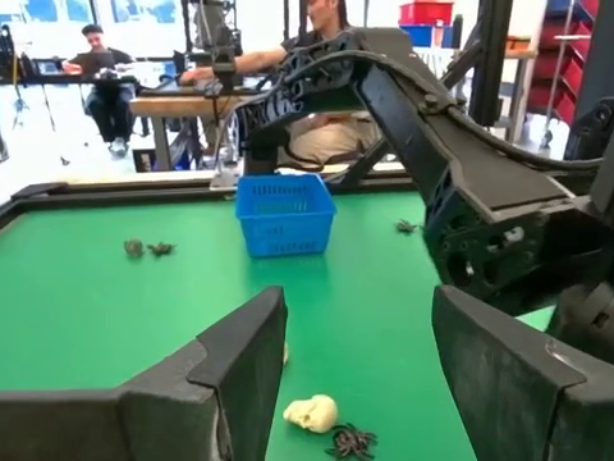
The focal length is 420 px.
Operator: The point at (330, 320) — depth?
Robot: ~38.4 cm
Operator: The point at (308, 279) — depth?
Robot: ~45.0 cm
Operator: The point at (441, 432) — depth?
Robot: ~26.7 cm
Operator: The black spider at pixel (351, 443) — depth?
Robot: ~25.9 cm
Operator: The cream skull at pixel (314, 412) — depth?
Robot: ~26.8 cm
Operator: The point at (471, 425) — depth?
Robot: ~8.3 cm
